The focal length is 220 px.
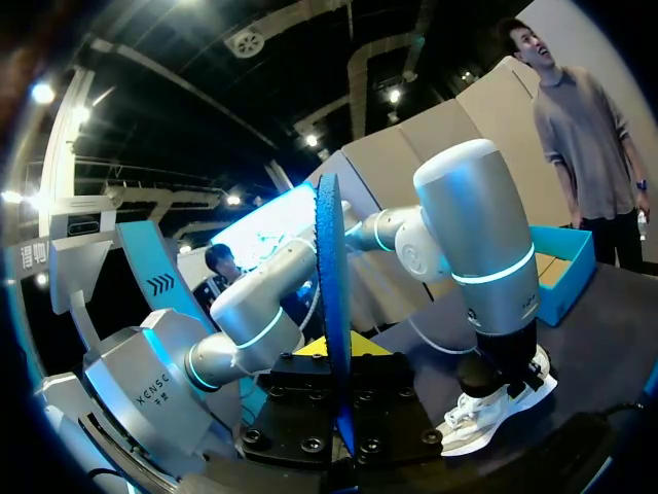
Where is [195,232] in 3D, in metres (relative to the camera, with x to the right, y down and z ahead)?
(-4.308, -0.612, 5.235)

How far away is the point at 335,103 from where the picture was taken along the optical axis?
4.48m

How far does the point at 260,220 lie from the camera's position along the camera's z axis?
1.76 meters

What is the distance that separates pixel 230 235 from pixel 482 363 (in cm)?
189.6

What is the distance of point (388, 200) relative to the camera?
182.8 centimetres

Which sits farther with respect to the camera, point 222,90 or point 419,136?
point 222,90

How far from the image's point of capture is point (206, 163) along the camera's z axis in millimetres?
4182

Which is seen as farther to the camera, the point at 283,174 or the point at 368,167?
the point at 283,174

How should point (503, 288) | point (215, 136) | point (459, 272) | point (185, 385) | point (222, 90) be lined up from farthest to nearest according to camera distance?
point (215, 136), point (222, 90), point (185, 385), point (459, 272), point (503, 288)

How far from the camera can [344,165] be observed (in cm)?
179.2

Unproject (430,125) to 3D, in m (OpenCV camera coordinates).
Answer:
(0.885, -1.308, 1.806)

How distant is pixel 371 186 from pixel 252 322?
1.66m

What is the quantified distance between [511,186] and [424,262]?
6.07 inches

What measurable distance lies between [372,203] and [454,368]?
4.963 ft

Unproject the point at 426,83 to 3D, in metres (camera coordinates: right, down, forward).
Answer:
(2.146, -4.398, 4.048)

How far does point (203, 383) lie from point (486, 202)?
586 mm

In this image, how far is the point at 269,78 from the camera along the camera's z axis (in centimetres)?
299.8

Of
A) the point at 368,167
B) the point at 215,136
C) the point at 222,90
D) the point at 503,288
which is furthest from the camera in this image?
the point at 215,136

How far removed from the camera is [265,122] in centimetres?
413.0

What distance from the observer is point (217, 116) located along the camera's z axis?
3.21m

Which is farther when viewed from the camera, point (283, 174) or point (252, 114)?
point (283, 174)

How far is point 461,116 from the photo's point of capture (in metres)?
1.73

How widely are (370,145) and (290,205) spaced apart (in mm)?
910
